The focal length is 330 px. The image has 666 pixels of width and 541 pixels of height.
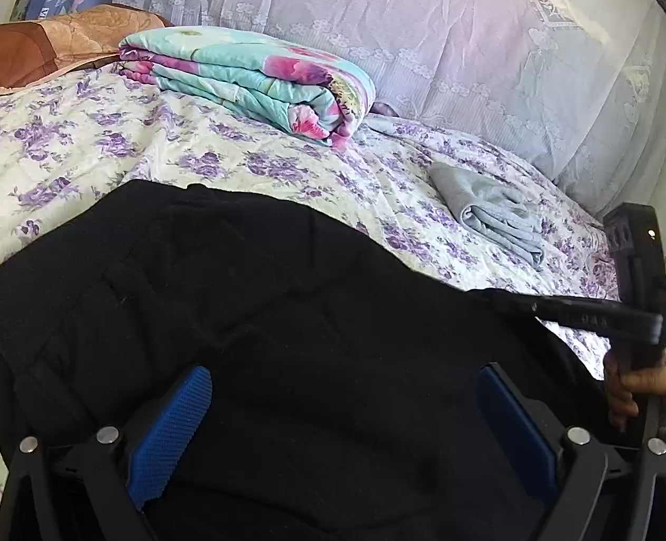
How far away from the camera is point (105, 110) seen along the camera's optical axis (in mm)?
268

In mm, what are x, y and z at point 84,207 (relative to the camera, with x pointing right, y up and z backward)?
(-149, 38, -150)

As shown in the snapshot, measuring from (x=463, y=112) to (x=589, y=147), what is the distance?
0.418m

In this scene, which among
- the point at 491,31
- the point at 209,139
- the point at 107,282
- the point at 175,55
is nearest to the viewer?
the point at 107,282

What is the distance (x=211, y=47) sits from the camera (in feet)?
1.299

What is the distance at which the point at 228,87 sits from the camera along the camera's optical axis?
1.349 feet

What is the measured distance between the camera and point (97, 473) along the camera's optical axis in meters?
0.046

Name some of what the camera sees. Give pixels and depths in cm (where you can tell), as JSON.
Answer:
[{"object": "folded grey garment", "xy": [495, 215], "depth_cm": 49.7}, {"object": "black pants", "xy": [267, 332], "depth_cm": 12.6}, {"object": "brown pillow", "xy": [24, 52]}, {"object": "folded floral blanket", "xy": [251, 78], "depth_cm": 40.6}]

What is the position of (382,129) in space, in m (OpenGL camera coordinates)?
(0.116, 0.338, -0.719)

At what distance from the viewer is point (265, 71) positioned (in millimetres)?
404

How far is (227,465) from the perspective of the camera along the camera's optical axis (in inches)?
3.48

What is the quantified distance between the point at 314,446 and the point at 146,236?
10.7cm

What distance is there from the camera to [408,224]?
1.233ft

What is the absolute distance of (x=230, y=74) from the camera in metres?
0.404

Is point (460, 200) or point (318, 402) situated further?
point (460, 200)

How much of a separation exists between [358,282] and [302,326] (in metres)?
0.050

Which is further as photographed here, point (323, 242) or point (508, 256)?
point (508, 256)

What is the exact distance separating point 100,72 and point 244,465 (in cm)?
54.0
